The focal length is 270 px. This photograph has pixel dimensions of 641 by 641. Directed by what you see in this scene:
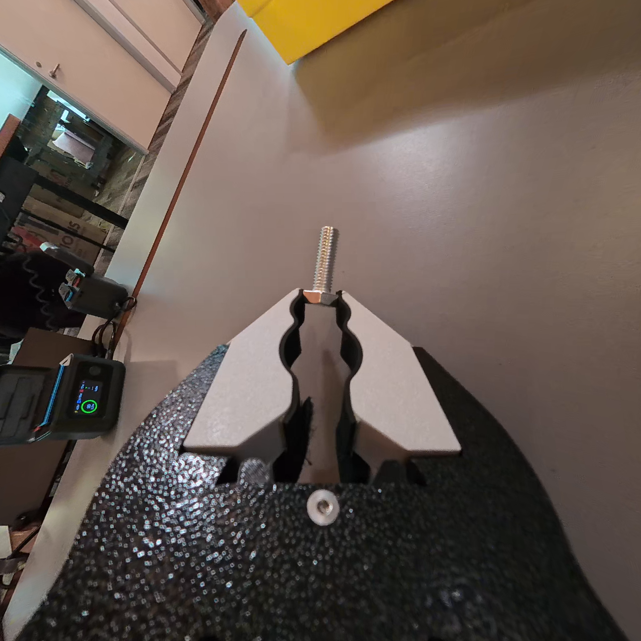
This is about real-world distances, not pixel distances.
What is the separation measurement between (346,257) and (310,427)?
0.342 ft

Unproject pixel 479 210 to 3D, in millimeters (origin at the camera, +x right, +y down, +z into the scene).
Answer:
(78, -54, 133)

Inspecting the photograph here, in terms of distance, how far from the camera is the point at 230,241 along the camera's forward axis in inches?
10.20

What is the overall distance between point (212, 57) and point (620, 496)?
739mm

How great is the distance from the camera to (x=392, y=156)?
0.578ft

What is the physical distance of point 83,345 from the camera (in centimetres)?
39.1

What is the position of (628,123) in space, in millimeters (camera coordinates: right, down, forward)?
(125, -80, 109)

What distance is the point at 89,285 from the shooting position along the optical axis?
33.6 centimetres

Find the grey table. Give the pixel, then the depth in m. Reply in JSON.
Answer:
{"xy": [485, 242], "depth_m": 0.126}

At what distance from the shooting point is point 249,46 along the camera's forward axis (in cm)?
39.9

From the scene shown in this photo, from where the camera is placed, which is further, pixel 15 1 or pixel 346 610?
pixel 15 1

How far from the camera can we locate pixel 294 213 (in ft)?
0.709

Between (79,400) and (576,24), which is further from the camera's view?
(79,400)

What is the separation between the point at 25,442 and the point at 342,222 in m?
0.350

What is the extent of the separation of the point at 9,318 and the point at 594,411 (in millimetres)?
1856

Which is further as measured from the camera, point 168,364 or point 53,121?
point 53,121

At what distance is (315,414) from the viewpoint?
0.492 ft

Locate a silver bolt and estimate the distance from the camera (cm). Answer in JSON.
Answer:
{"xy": [326, 257], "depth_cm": 12.7}

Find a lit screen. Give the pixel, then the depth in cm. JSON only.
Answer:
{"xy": [86, 399], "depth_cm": 26.0}

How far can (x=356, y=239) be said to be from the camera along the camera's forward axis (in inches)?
6.76
